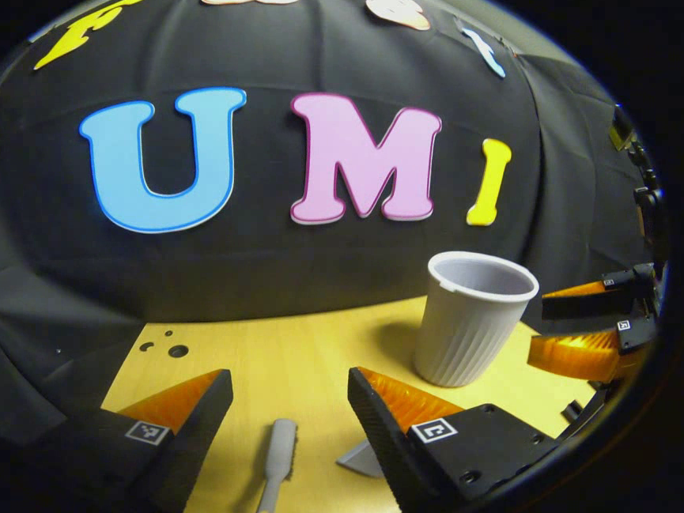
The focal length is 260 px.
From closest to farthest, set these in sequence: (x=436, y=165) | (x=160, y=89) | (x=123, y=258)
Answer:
(x=160, y=89), (x=123, y=258), (x=436, y=165)

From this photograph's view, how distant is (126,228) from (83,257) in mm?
147

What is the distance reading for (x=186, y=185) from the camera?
1.091ft

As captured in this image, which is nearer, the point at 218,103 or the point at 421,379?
the point at 218,103

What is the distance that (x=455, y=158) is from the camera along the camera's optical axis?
1.752 feet

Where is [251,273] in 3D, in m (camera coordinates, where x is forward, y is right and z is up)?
(0.487, -0.183, -0.039)

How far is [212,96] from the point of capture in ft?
0.924

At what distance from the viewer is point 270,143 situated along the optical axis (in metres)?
0.369

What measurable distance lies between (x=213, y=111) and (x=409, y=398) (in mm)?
446

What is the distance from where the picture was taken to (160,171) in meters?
0.302

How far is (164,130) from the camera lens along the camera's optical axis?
276mm

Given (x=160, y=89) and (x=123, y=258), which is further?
(x=123, y=258)

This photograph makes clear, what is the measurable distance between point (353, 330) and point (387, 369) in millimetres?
152

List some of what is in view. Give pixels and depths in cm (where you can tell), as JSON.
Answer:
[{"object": "small broom", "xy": [277, 465]}, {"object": "dustpan", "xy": [360, 459]}, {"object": "yellow wooden table", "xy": [296, 356], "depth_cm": 50.5}]

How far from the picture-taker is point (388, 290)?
64.8 cm

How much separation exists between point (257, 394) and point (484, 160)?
82.4cm

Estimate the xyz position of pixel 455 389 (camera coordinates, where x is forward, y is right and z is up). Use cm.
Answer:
(40.7, 24.4, -29.2)

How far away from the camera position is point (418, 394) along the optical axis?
0.102m
